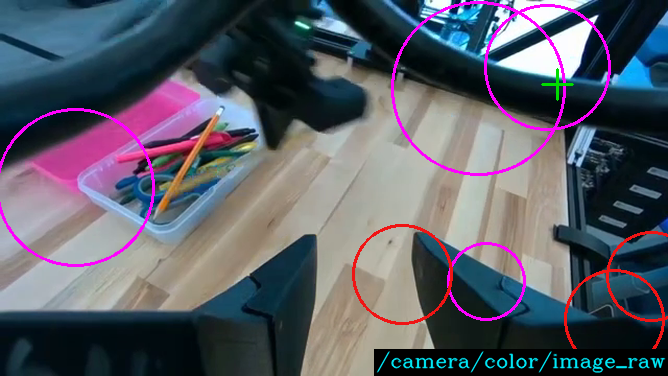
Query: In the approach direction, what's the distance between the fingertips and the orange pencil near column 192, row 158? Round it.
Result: The orange pencil near column 192, row 158: 11 in.
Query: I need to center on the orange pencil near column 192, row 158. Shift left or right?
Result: My answer: left.
